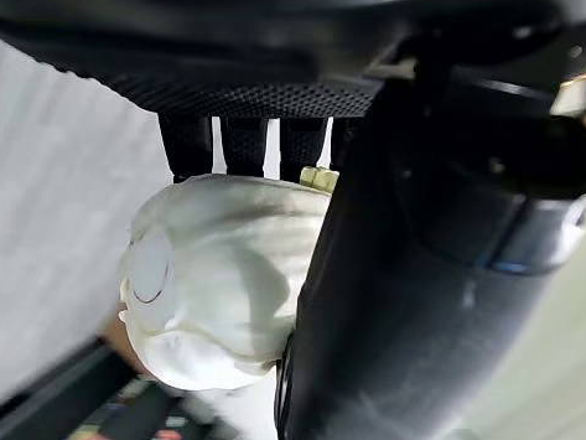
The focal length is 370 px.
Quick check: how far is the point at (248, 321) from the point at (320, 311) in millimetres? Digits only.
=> 35
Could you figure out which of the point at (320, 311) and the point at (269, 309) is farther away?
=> point at (269, 309)
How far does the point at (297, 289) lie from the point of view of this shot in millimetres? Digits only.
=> 93
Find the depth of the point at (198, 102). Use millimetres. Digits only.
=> 81
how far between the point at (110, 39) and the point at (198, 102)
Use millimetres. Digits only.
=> 27
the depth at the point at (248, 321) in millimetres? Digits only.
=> 92
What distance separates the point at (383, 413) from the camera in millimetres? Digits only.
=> 62
